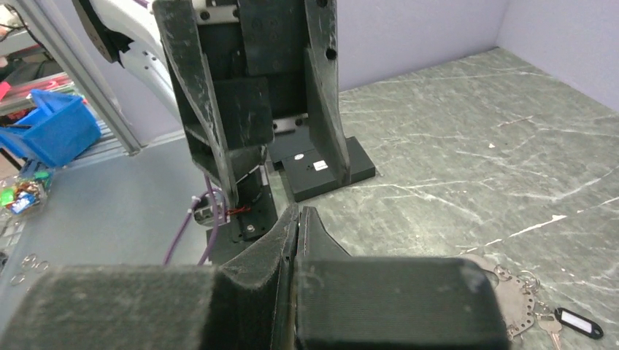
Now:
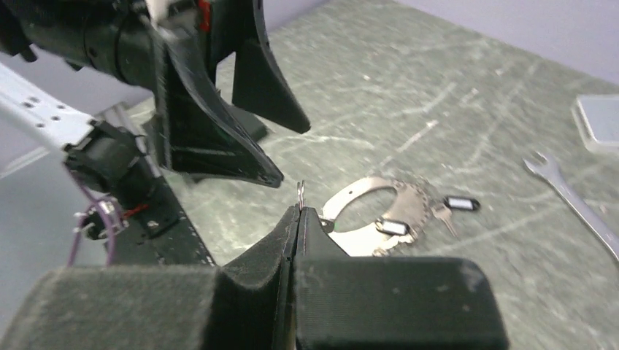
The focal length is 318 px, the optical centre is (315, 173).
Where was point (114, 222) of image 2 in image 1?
[221, 214]
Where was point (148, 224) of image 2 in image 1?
[247, 227]
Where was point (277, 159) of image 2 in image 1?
[378, 203]
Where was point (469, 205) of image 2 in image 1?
[588, 329]
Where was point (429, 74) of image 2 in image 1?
[567, 160]
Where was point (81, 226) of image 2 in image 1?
[193, 208]
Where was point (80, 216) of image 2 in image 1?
[194, 200]
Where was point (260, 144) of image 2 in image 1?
[365, 184]
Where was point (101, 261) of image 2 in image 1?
[201, 248]
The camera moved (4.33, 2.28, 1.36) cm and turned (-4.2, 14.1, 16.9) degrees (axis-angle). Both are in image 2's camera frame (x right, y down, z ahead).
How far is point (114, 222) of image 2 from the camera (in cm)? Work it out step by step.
In image 1: (221, 214)
Lens distortion: small
With the camera's turn undone = (221, 214) rotated by (4.2, -14.1, -16.9) degrees = (145, 234)
Parallax in x = 145 - 114 = 31 px
Pixels from centre = 145 - 315 = -170 px
Depth = (focal length × move right - pixels from centre × move ahead) / parallax = (318 × 4.33 - (-170) × 1.36) / 31 = (1376.94 - (-231.2)) / 31 = 1608.14 / 31 = 51.9 cm
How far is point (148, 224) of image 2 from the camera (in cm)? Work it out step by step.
In image 1: (247, 227)
Lens distortion: small
With the camera's turn undone = (247, 227) rotated by (4.2, -14.1, -16.9) degrees = (179, 237)
Parallax in x = 179 - 148 = 31 px
Pixels from centre = 179 - 315 = -136 px
Depth = (focal length × move right - pixels from centre × move ahead) / parallax = (318 × 4.33 - (-136) × 1.36) / 31 = (1376.94 - (-184.96)) / 31 = 1561.9 / 31 = 50.4 cm
